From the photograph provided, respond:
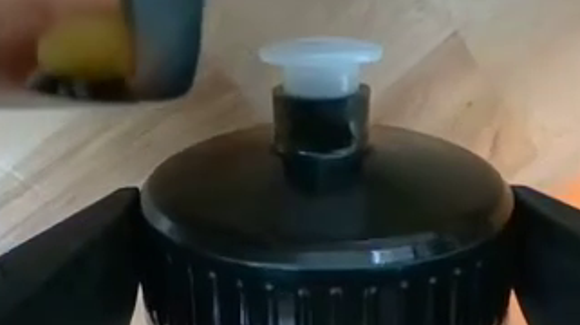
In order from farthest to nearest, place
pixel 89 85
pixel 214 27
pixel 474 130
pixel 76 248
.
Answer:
pixel 474 130
pixel 214 27
pixel 76 248
pixel 89 85

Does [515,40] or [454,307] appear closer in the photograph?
[454,307]

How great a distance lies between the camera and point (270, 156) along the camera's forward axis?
3.99 inches

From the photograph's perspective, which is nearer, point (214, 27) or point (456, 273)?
point (456, 273)

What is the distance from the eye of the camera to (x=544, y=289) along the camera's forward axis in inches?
3.70

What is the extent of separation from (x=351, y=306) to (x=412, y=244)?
0.012 metres

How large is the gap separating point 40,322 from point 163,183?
34 mm

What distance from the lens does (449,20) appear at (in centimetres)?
13.4

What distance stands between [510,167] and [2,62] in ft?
0.436

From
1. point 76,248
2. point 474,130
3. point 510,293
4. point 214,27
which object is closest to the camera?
point 76,248

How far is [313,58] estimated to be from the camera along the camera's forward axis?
0.295ft

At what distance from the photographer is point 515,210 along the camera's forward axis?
100 millimetres

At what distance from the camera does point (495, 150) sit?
15.0cm

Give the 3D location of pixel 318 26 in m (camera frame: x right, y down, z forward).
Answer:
(0.006, -0.031, 0.128)

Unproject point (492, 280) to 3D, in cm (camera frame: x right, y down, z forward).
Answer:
(3.0, 1.7, 8.9)

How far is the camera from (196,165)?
0.102 m

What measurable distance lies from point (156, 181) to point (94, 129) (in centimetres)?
3.7

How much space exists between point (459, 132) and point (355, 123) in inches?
2.39

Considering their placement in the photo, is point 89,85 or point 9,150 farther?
point 9,150

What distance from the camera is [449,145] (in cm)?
10.8

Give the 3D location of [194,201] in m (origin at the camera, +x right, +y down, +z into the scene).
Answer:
(-0.015, 0.006, 0.091)

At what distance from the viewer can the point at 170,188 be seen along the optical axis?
9.5 centimetres

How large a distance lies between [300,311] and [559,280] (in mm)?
40
